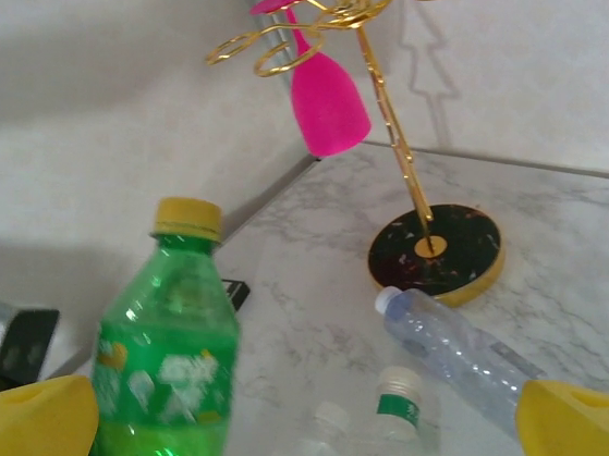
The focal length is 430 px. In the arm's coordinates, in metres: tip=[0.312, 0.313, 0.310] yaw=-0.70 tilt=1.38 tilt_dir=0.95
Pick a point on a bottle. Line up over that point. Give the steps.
Bottle: pixel (162, 376)
Going straight down, the gripper lands: below the image
Gap right in the image ≈ -0.073 m
Gap up in the image ≈ 0.048 m
Image right, in the arm's axes = (cos(yaw), sin(yaw)) = (cos(-0.70), sin(-0.70)) = (0.765, -0.644)
Image up, in the arm's axes = (-sin(yaw), cos(yaw)) = (0.644, 0.765)
Move = gap right * image right + gap up * image up = -0.073 * (0.765, -0.644) + 0.048 * (0.644, 0.765) = (-0.025, 0.084) m
New position = tip + move = (0.312, 0.313) + (-0.025, 0.084) = (0.287, 0.397) m
Distance to move = sqrt((-0.025)^2 + 0.084^2) = 0.088 m
Lined up before moving (within 0.02 m)? 0.088 >= 0.02, so no
